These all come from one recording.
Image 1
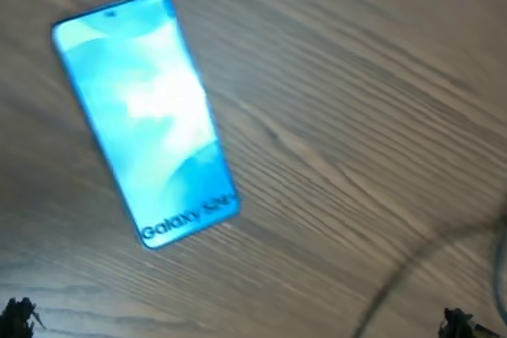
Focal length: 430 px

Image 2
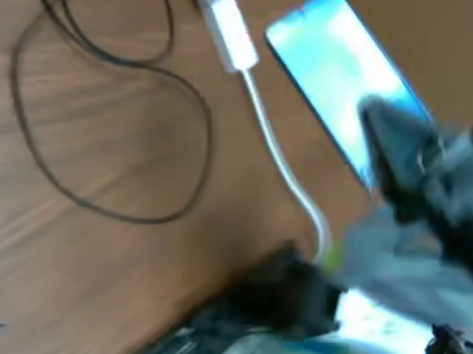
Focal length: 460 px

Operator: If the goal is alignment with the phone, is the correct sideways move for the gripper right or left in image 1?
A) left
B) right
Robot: A) left
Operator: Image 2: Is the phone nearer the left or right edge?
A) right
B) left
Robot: A) right
